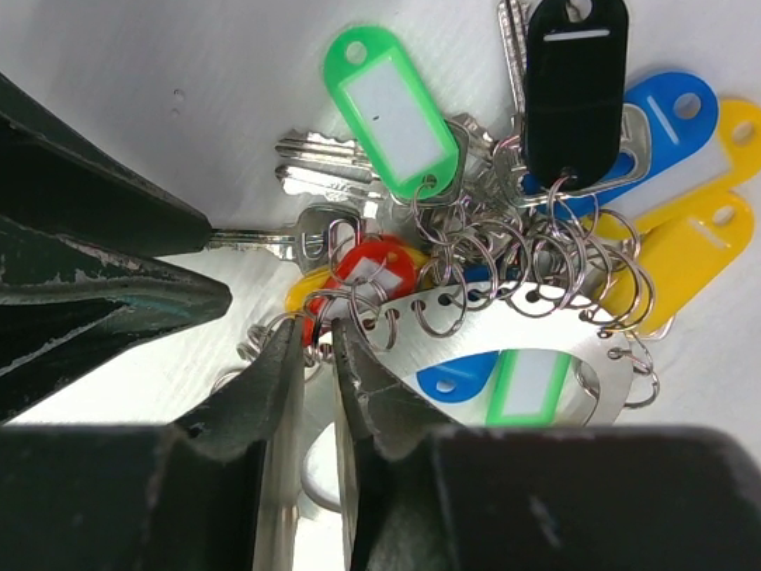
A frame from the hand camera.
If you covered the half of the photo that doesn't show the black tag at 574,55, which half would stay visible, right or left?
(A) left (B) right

B

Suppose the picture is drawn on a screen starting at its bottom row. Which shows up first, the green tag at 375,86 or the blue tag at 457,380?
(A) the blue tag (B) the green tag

A

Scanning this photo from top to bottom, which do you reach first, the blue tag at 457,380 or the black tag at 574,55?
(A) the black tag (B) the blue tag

A

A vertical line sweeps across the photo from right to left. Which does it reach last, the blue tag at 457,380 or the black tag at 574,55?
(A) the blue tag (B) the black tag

A

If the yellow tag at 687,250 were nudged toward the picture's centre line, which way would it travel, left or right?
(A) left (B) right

A

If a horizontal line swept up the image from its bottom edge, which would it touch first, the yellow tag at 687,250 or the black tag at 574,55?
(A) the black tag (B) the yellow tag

B

